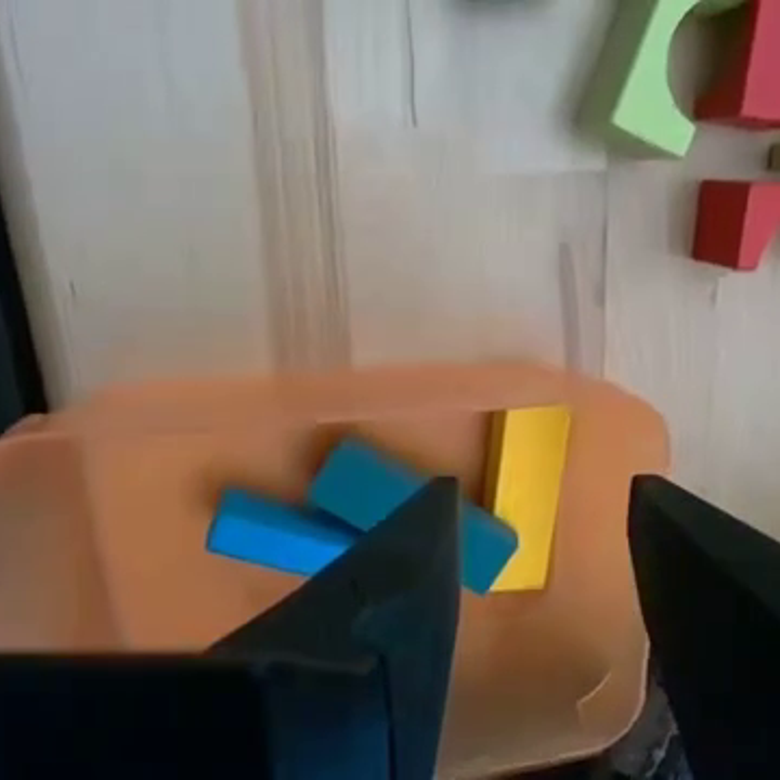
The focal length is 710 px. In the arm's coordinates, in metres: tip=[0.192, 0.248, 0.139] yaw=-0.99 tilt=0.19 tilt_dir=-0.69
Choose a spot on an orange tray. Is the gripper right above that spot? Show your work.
Orange tray: pixel (122, 499)
Spot straight below the gripper: (440, 320)
Offset right in the image ≈ -0.111 m
Offset up in the image ≈ -0.055 m
Image right, in the arm's axes = (cos(yaw), sin(yaw)) = (cos(-0.99), sin(-0.99)) = (0.549, -0.836)
Image up, in the arm's axes = (-sin(yaw), cos(yaw)) = (0.836, 0.549)
Move = offset right × image right + offset up × image up = -0.111 × (0.549, -0.836) + (-0.055) × (0.836, 0.549) = (-0.107, 0.063) m
Target = tip + move = (0.192, 0.248) + (-0.107, 0.063) = (0.085, 0.311) m
Length of the move = √((-0.107)² + 0.063²) = 0.124 m
Lined up (within 0.02 m)? 0.124 ≥ 0.02, so no
